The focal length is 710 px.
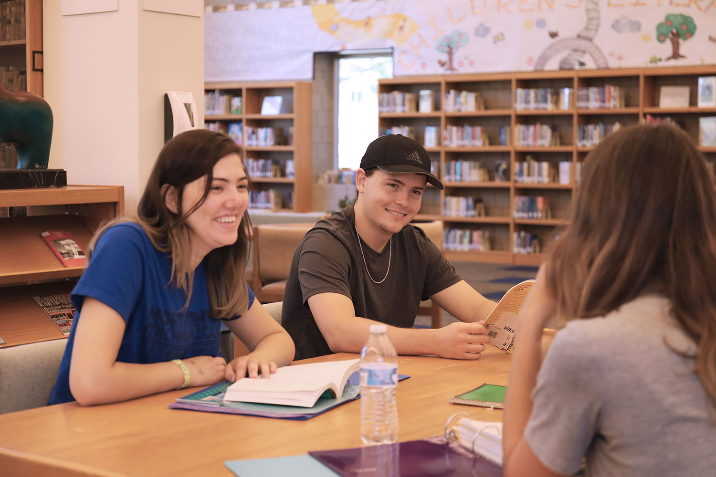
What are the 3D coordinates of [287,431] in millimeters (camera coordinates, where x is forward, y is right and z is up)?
(1329, -131, -359)

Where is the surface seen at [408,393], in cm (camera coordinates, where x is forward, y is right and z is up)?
(159, 11, -35)

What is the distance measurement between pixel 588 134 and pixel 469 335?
21.6ft

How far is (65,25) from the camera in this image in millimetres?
3379

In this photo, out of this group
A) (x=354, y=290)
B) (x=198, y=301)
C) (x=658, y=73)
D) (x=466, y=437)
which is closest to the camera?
(x=466, y=437)

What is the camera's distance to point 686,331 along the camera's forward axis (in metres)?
0.90

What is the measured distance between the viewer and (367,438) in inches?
50.6

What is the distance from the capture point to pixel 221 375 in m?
1.64

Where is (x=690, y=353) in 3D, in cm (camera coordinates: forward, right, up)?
(88, 41, -14)

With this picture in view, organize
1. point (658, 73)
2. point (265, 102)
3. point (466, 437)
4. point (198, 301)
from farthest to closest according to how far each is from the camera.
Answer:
point (265, 102) > point (658, 73) > point (198, 301) > point (466, 437)

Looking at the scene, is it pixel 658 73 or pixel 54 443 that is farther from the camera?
pixel 658 73

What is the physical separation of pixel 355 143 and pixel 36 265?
7.13 meters

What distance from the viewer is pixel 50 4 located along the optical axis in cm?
340

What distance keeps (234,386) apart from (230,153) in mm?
540

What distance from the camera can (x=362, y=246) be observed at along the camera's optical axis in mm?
2254

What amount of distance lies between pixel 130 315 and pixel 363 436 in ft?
2.08

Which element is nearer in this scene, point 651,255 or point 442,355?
point 651,255

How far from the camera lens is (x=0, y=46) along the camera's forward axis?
3617 mm

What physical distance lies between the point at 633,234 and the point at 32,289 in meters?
2.69

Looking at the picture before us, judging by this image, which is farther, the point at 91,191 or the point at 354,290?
the point at 91,191

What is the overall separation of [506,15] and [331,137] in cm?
281

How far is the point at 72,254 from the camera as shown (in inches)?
112

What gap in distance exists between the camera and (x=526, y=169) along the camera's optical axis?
823cm
